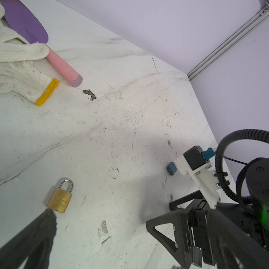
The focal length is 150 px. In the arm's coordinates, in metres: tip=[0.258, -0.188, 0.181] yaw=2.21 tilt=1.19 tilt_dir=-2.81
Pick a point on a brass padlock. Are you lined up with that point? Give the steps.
Brass padlock: at (60, 197)
Going straight down, the gripper lands at: (57, 235)
Offset right in the image ≈ -0.011 m
Offset up in the image ≈ 0.041 m
Image right, in the arm's axes = (cos(yaw), sin(yaw)) = (cos(2.21), sin(2.21)) = (-0.597, 0.803)
Image up, in the arm's axes = (-sin(yaw), cos(yaw)) = (-0.803, -0.597)
Move = offset right × image right + offset up × image up = -0.011 × (-0.597, 0.803) + 0.041 × (-0.803, -0.597) = (-0.026, -0.033) m
New position = tip + move = (0.258, -0.188) + (-0.026, -0.033) = (0.232, -0.221) m
Length of the move = √((-0.026)² + (-0.033)²) = 0.042 m
Lined up (within 0.02 m)? 0.042 ≥ 0.02, so no
